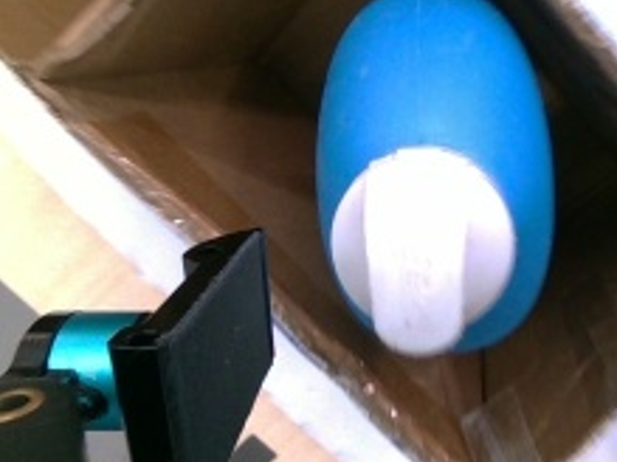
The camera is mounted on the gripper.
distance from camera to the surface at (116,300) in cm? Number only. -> 36.2
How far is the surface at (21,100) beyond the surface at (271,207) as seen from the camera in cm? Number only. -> 15.1
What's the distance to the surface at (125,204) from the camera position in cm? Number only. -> 34.5
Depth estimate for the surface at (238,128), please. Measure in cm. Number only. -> 22.1
